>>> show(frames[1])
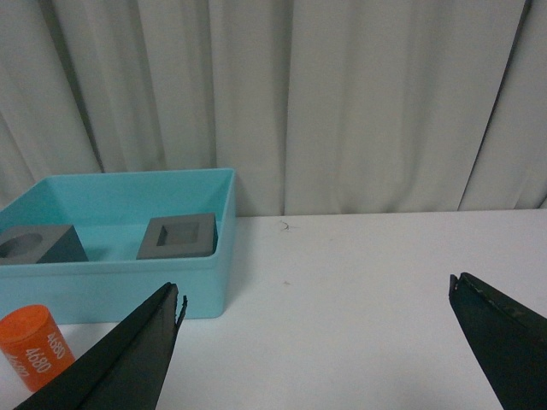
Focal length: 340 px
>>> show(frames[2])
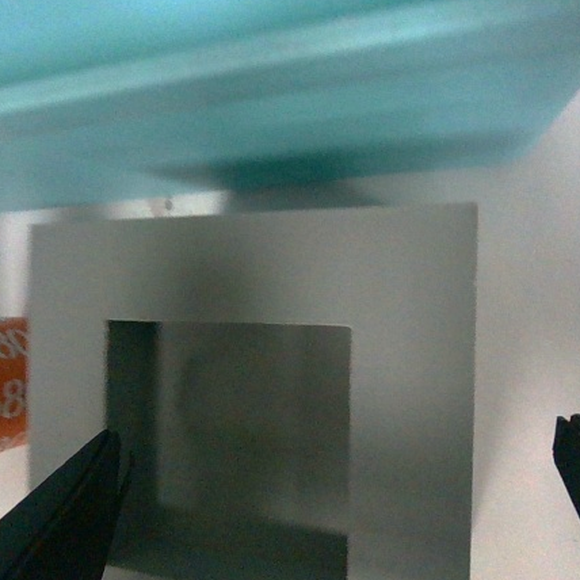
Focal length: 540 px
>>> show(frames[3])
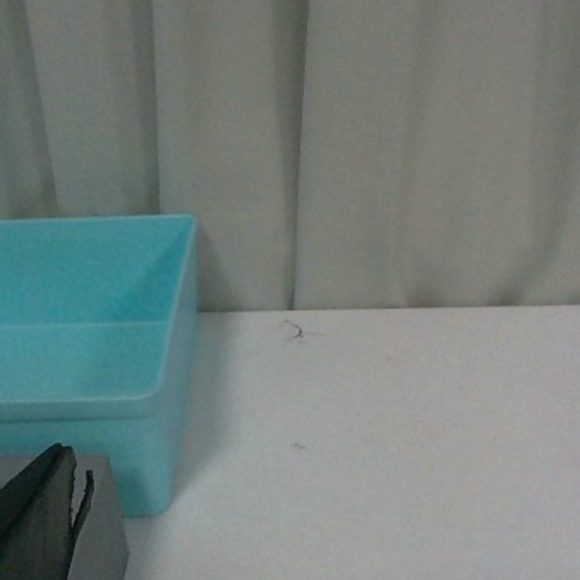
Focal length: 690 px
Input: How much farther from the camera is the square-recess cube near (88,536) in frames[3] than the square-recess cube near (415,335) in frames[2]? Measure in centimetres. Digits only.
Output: 22.9
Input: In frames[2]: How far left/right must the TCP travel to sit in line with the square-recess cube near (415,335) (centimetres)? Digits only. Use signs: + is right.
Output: 1.7
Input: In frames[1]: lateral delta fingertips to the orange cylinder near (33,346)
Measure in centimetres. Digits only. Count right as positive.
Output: -23.3
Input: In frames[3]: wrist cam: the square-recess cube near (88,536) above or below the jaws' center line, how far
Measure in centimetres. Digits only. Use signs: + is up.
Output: -19.1
